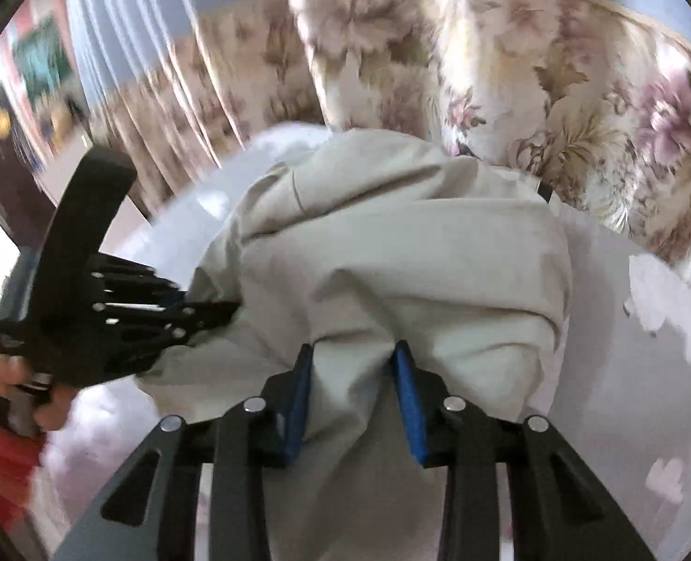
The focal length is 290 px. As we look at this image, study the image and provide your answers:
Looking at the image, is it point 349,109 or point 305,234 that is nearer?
point 305,234

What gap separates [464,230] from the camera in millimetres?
122

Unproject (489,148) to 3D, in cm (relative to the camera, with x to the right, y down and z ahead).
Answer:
(16.3, -15.1, 27.3)

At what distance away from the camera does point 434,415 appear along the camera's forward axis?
7.5 centimetres

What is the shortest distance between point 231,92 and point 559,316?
55.3cm

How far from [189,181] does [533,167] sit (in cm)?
142.8

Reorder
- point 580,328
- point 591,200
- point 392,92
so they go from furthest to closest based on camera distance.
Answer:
point 392,92
point 591,200
point 580,328

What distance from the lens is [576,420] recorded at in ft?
0.447

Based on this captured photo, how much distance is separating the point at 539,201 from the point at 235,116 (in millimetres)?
515

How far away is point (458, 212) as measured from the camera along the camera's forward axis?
126 mm

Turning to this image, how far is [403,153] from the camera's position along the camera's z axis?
0.141 metres

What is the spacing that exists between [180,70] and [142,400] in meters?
0.687

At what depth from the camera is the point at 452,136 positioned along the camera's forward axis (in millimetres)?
304

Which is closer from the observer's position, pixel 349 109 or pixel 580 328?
pixel 580 328

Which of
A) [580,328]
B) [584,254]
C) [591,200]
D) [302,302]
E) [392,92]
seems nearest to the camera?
[302,302]

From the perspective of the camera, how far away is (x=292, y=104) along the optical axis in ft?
1.575

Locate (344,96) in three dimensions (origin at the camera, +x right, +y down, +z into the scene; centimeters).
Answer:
(-0.3, -27.1, 36.1)

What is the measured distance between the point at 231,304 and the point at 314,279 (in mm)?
91

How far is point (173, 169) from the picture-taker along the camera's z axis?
115.0cm

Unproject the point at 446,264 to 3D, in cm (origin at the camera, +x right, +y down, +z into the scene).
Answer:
(4.3, -0.7, 11.6)

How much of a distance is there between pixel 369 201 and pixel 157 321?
140 millimetres

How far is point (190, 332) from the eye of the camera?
16.4 centimetres

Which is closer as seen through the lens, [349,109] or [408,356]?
[408,356]
